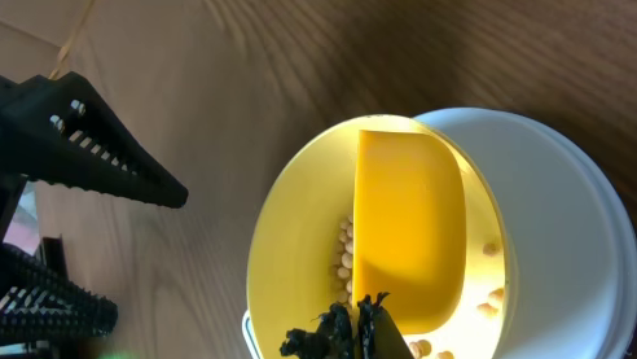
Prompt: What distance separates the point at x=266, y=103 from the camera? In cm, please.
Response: 35.8 centimeters

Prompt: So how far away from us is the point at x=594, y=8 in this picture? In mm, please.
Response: 199 millimeters

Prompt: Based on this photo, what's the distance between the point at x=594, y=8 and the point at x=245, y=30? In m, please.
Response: 0.298 meters

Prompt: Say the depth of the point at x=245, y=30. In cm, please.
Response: 40.9 centimeters

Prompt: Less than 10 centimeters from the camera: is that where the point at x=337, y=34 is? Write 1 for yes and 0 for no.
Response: 0

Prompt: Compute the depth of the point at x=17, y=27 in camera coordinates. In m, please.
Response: 0.758 meters

